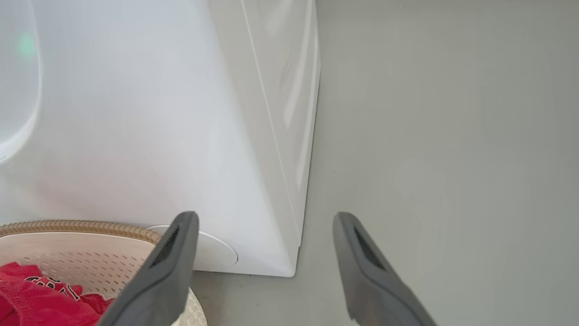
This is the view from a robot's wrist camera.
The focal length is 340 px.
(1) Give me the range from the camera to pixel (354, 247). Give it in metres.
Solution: approx. 0.091 metres
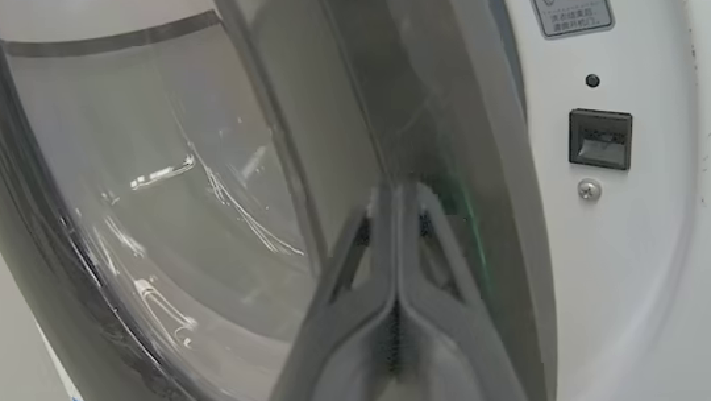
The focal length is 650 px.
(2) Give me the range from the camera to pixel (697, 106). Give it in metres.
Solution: approx. 0.212 metres
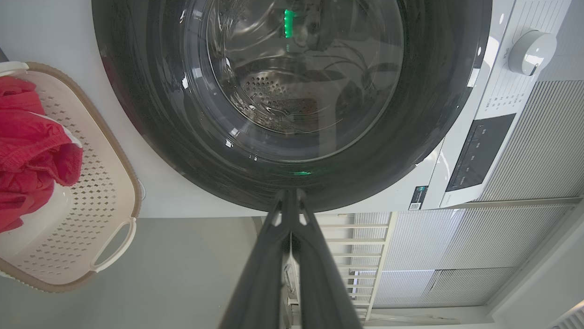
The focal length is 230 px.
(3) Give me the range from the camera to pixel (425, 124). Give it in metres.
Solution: approx. 0.333 metres
